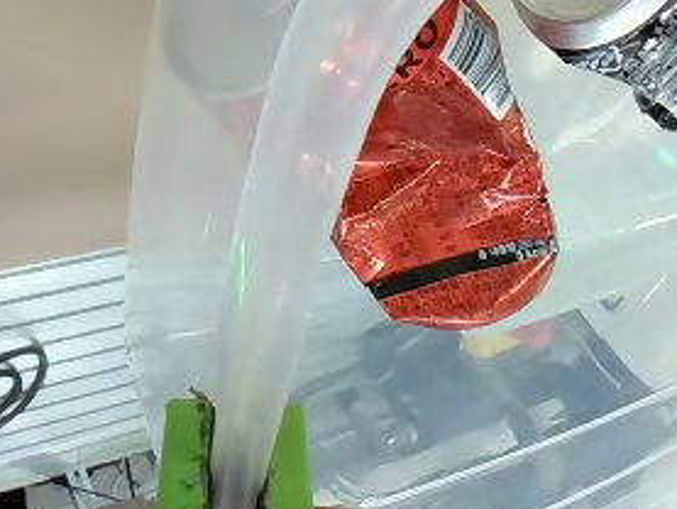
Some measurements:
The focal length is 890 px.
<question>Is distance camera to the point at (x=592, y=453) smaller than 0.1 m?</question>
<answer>no</answer>
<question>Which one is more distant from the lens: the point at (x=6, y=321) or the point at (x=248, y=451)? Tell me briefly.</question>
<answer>That would be the point at (x=6, y=321).</answer>
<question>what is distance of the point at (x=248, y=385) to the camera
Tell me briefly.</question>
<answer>About 0.127 m from the camera.</answer>
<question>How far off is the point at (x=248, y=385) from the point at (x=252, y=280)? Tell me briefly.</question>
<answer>~0.017 m</answer>
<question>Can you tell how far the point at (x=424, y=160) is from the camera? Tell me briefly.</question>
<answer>0.210 m from the camera.</answer>
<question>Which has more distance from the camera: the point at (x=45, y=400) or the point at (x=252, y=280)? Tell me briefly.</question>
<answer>Looks like the point at (x=45, y=400).</answer>
